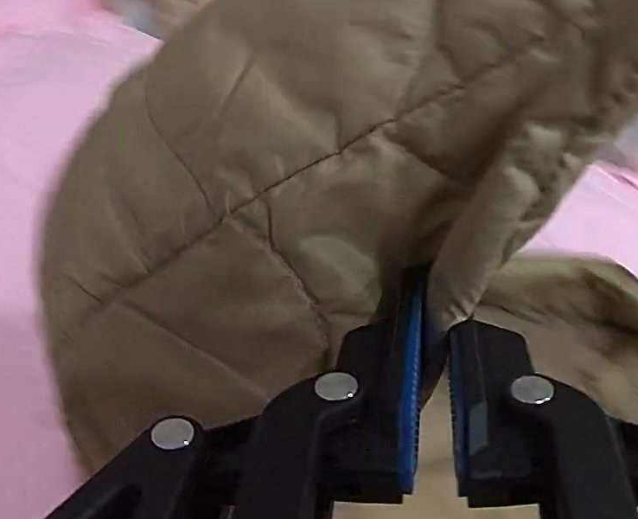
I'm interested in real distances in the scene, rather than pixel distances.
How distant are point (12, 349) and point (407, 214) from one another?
1.160 ft

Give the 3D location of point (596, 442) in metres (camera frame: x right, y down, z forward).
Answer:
(0.037, 0.028, 0.065)

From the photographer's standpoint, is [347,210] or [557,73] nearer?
[557,73]

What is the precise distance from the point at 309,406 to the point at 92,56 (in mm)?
537

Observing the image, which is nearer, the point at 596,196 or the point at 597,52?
the point at 597,52

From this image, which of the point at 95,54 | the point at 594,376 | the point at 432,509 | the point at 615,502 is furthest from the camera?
the point at 95,54

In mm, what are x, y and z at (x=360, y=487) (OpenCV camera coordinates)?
(5, 35, 76)

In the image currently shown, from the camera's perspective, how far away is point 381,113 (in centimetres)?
11.3

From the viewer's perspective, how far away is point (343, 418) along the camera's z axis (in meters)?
0.08

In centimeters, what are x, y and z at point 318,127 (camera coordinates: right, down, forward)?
(0.0, -2.9, 11.8)

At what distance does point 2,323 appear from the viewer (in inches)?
14.11

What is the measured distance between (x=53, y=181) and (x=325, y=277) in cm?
38.1

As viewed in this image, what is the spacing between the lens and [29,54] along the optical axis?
470 millimetres

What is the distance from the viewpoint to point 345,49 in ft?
0.37

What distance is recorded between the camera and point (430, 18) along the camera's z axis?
108 mm

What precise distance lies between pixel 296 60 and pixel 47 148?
39.6 cm

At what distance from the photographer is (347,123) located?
116 millimetres

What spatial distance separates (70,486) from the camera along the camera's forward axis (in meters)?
0.30

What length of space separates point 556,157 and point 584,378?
0.36 metres

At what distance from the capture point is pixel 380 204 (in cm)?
12.0

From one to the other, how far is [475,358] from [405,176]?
45mm

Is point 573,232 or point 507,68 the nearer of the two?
point 507,68

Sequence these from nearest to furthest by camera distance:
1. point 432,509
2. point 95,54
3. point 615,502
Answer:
point 615,502, point 432,509, point 95,54
